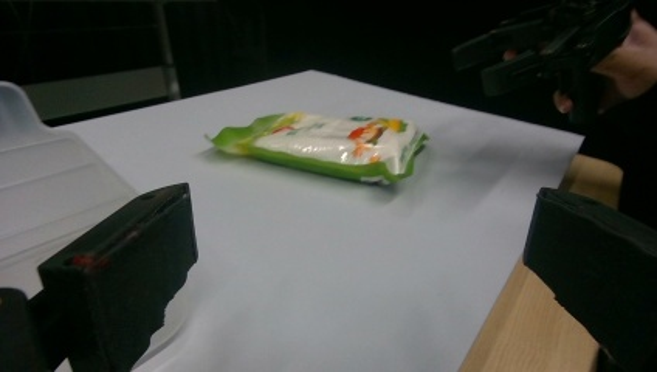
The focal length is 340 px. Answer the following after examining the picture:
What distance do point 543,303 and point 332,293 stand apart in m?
0.148

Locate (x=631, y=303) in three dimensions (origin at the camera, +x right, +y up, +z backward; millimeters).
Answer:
(57, -22, -63)

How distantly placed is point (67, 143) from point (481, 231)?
33.4 centimetres

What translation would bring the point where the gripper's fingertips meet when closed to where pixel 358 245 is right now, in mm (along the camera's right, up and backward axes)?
(13, -38, -142)

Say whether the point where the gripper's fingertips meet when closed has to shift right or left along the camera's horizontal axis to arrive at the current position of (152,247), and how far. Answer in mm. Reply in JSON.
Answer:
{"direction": "left", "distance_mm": 47}

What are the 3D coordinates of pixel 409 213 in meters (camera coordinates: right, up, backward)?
(0.071, -0.024, -0.296)

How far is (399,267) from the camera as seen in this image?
23.8 centimetres

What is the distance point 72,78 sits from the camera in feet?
4.901

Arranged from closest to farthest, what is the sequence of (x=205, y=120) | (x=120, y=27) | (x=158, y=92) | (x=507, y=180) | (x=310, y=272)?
(x=310, y=272), (x=507, y=180), (x=205, y=120), (x=120, y=27), (x=158, y=92)

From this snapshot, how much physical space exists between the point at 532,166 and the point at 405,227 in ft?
0.685

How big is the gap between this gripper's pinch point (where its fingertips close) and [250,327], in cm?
11.9

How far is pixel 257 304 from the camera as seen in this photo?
0.205 metres

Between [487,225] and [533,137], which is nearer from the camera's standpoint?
[487,225]

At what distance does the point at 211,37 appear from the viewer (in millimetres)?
2016

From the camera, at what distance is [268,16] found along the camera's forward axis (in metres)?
1.540

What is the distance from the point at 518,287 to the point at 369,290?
11.4 cm

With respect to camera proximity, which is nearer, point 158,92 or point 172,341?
point 172,341

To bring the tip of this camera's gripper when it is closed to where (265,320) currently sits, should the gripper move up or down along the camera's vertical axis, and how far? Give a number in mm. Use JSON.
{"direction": "down", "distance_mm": 71}

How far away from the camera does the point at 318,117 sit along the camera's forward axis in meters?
0.430

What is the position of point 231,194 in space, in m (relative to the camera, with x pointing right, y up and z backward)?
(-0.089, -0.007, -0.308)

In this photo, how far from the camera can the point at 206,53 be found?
2085 mm

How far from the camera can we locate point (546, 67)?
0.870ft

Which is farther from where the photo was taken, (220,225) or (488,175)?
(488,175)

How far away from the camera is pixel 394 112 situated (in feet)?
1.724

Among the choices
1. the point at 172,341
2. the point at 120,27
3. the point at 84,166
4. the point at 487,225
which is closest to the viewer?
the point at 172,341

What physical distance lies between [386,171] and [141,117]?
14.03 inches

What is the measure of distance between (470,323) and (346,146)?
0.186 metres
